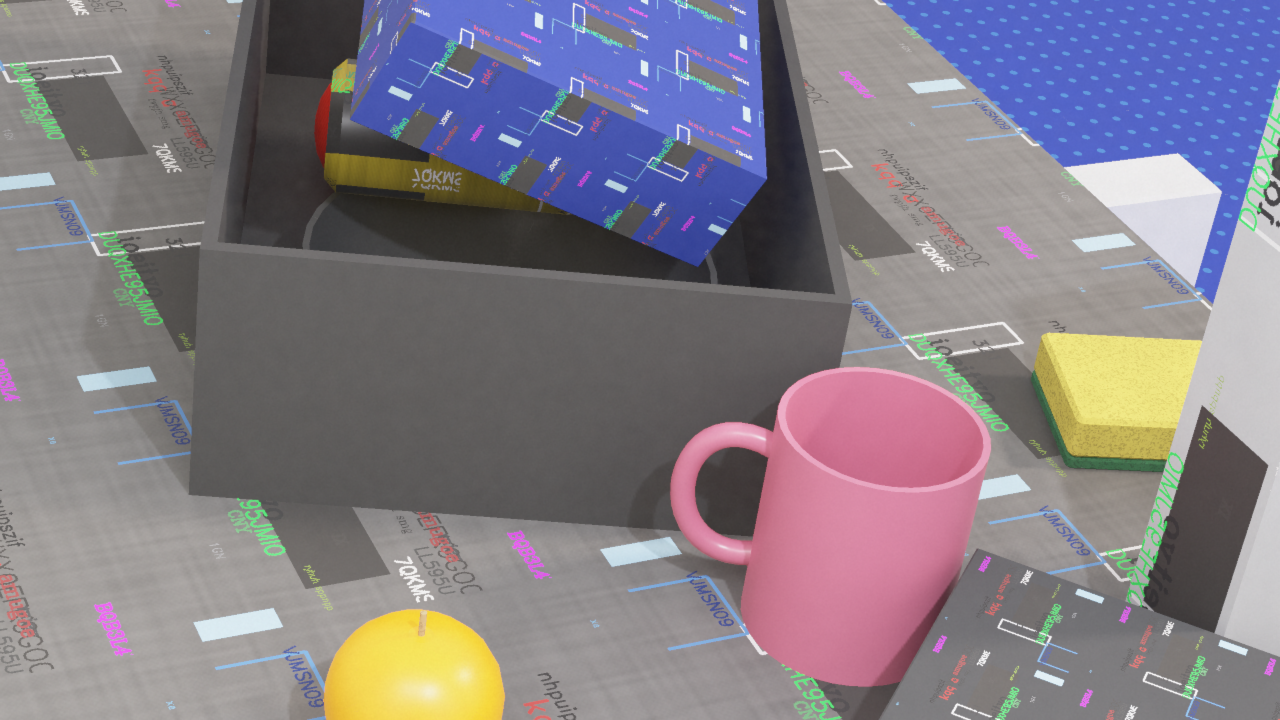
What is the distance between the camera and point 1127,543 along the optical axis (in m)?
1.15

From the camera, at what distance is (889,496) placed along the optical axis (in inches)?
39.04

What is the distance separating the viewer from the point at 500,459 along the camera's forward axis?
1.09 m

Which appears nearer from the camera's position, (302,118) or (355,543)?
(355,543)

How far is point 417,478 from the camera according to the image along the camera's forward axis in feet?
3.58

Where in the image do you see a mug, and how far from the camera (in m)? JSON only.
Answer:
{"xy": [844, 537], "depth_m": 1.005}

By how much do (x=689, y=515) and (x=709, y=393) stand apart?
5.3 cm

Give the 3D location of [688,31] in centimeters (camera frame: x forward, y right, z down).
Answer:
(114.7, 2.1, -14.4)

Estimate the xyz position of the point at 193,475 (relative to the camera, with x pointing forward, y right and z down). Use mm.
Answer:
(1085, -185, 48)

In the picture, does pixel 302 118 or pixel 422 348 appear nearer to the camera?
pixel 422 348

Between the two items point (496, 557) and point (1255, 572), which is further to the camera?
point (496, 557)

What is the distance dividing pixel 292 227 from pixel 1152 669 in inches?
19.55

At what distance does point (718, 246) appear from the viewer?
1.31 m

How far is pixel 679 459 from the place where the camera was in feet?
3.43

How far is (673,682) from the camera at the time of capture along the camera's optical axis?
103.0cm

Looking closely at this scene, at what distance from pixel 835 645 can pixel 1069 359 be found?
249 mm

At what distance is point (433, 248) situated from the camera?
123.9 centimetres

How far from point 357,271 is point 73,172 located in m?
0.32
